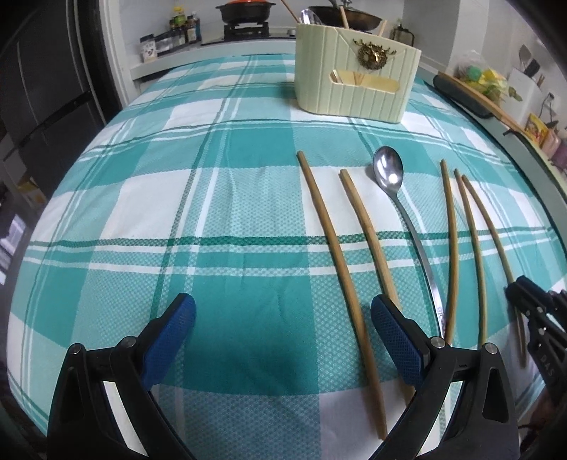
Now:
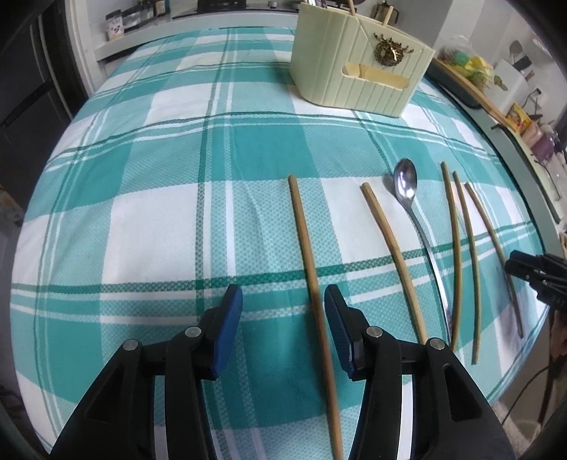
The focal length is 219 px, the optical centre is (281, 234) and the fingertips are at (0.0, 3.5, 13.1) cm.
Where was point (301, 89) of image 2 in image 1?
[299, 101]
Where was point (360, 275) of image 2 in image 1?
[324, 248]
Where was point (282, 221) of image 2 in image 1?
[253, 197]
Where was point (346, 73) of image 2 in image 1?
[335, 80]
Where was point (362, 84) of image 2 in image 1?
[352, 89]
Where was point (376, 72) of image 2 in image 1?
[365, 77]
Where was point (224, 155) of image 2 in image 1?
[218, 150]
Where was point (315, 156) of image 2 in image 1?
[299, 150]
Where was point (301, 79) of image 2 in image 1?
[299, 92]
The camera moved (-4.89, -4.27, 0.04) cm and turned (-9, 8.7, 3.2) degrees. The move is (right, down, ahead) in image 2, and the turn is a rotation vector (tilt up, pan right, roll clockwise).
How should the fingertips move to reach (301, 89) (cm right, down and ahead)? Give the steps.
Match in image 1: (299, 101)
Lens distortion: large, but it has little effect on this depth
Without the rotation = (299, 101) rotated by (9, -8.7, -3.2) degrees = (256, 48)
Parallax in x = 256 - 301 = -45 px
Pixels from centre = 256 - 281 = -25 px
Depth = (focal length * move right - pixels from centre * move ahead) / parallax = (219 * (-4.89) - (-25) * 0.04) / (-45) = (-1070.91 - (-1)) / (-45) = -1069.91 / (-45) = 23.8 cm
Right of the camera: about 2.5 cm
Down from the camera: about -18.7 cm
From the fingertips = (right, down, depth) - fingertips = (2.5, -18.7, 23.8) - (0.0, 3.5, 13.1) = (2.5, -22.2, 10.7) cm
Is that point where the fingertips would close? no
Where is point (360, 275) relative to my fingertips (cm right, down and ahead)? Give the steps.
Match in image 1: (324, 248)
Lens distortion: small
Without the rotation = (324, 248) rotated by (9, -8.7, -3.2) degrees = (290, 212)
Parallax in x = 290 - 360 = -70 px
Pixels from centre = 290 - 281 = 9 px
Depth = (focal length * move right - pixels from centre * move ahead) / parallax = (219 * (-4.89) - 9 * 0.04) / (-70) = (-1070.91 - 0.36) / (-70) = -1071.27 / (-70) = 15.3 cm
Right of the camera: about 5.9 cm
Down from the camera: about 3.0 cm
From the fingertips = (right, down, depth) - fingertips = (5.9, 3.0, 15.3) - (0.0, 3.5, 13.1) = (5.9, -0.5, 2.2) cm
Is that point where the fingertips would close? no
